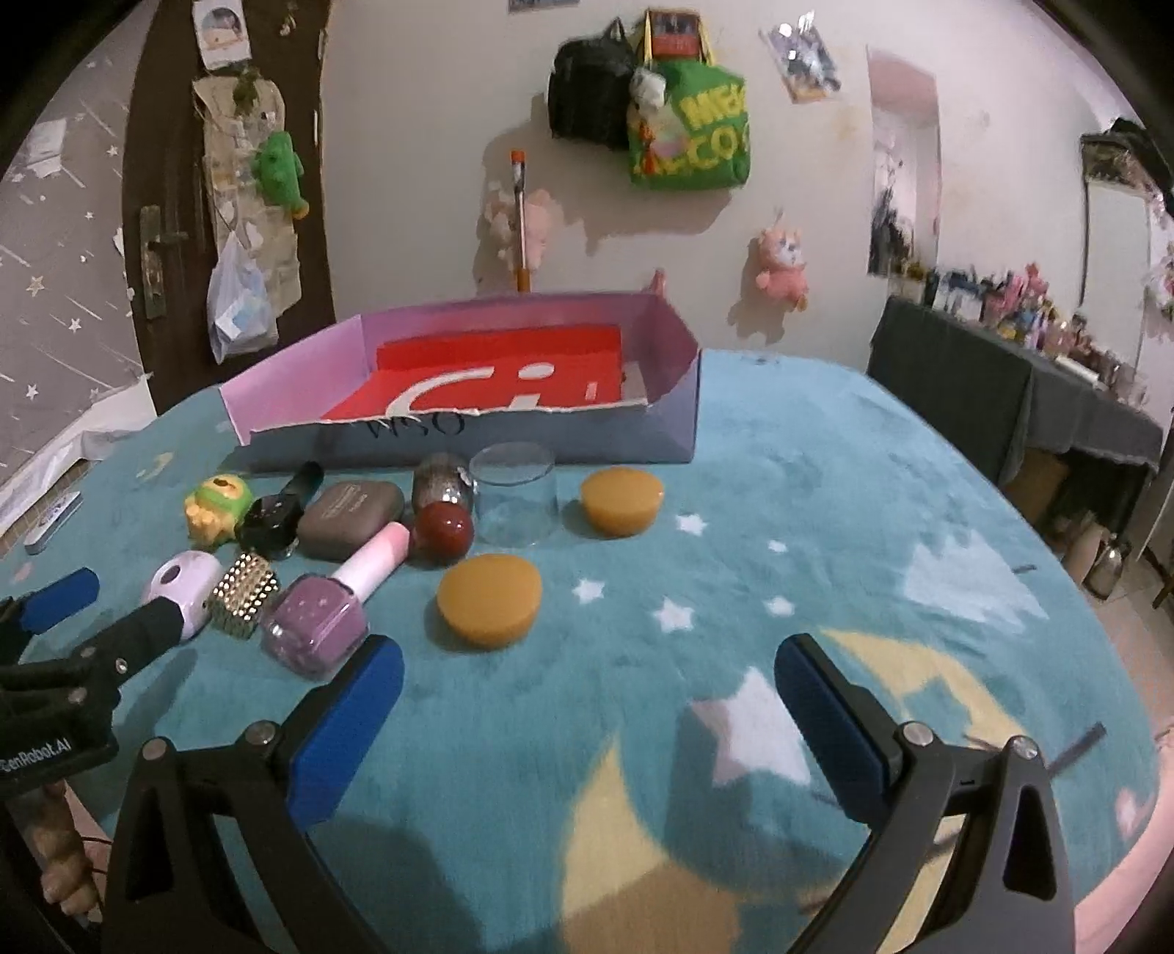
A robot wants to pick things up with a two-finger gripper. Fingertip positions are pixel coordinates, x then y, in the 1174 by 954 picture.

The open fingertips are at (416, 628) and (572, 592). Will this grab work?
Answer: Yes

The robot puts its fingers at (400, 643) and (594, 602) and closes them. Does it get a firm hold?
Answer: Yes

